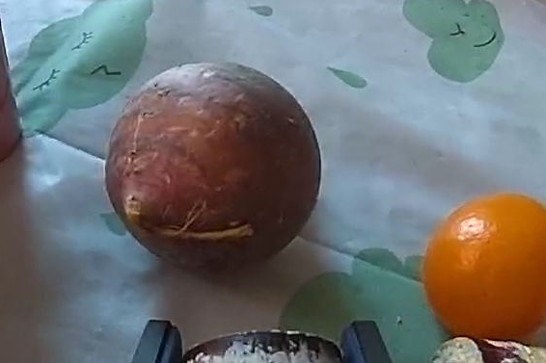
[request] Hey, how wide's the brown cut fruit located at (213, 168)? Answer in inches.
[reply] 1.8 in
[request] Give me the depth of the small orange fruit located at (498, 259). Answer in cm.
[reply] 12.2 cm
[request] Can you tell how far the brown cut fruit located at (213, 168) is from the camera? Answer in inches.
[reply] 4.5 in
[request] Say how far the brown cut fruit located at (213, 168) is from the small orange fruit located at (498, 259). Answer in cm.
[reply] 6.5 cm
